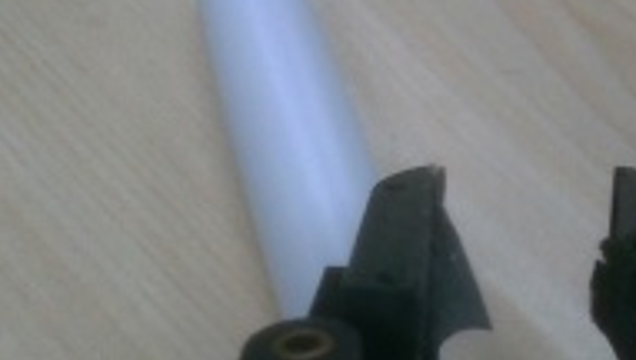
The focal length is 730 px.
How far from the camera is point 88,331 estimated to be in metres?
0.150

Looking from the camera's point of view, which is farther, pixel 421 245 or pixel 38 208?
pixel 38 208

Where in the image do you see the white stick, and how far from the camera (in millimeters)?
[268,91], 148 millimeters

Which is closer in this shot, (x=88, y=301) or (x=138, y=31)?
(x=88, y=301)

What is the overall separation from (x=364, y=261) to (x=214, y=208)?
8.2 centimetres

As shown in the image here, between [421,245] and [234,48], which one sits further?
[234,48]

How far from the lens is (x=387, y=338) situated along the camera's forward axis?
72 mm

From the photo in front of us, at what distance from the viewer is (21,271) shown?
0.512 ft

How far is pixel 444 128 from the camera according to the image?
0.514ft

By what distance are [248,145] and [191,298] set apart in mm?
32

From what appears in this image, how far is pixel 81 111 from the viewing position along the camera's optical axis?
16.7cm

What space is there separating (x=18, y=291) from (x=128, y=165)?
1.25 inches

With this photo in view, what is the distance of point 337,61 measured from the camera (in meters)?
0.165

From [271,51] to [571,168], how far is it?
6.8 cm

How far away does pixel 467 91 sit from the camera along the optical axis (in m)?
0.159

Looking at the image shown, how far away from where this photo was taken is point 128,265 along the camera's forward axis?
0.154 m

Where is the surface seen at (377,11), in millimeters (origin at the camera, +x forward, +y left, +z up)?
(168, -14, 39)

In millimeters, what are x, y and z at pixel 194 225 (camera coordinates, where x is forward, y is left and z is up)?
(155, 24, -9)
